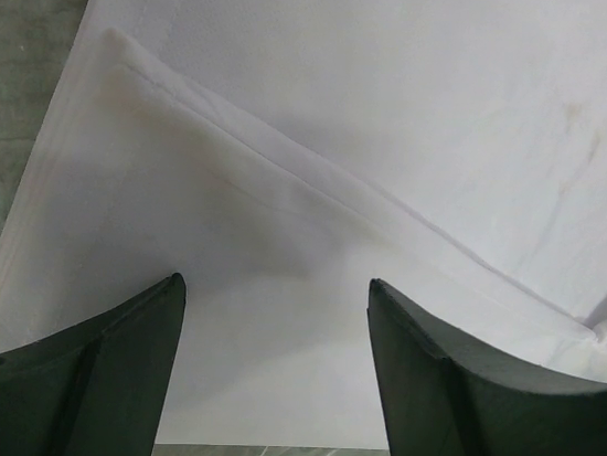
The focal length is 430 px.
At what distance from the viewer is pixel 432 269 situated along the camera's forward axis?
21.6 centimetres

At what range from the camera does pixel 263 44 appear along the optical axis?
0.432 feet

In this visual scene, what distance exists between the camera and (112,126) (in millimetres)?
118

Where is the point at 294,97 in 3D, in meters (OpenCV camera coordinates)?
(-0.003, -0.043, 0.144)

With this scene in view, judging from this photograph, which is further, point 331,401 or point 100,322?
point 331,401

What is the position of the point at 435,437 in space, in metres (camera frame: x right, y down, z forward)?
(0.025, 0.039, 0.080)

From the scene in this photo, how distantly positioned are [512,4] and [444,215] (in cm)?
8.9

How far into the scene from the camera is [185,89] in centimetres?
12.3

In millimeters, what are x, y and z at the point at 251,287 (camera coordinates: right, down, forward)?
(-20, 23, 166)

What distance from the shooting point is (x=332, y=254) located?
0.585ft

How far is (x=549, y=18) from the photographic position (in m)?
0.183

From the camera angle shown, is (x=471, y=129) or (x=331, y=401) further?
(x=331, y=401)

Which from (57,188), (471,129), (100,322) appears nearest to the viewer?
(100,322)

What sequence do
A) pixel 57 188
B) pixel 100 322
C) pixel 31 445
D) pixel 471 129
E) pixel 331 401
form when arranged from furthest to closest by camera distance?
pixel 331 401, pixel 471 129, pixel 57 188, pixel 100 322, pixel 31 445

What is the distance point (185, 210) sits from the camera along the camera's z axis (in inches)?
5.46

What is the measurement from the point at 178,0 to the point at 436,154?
117 mm

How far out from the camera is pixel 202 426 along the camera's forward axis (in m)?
0.186

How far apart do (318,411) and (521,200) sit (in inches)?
5.98

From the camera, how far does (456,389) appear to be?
0.230ft

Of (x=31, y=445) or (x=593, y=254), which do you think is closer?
(x=31, y=445)

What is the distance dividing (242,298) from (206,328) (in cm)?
1.8

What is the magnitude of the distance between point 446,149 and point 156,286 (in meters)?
0.130

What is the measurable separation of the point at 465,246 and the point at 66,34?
19.0cm
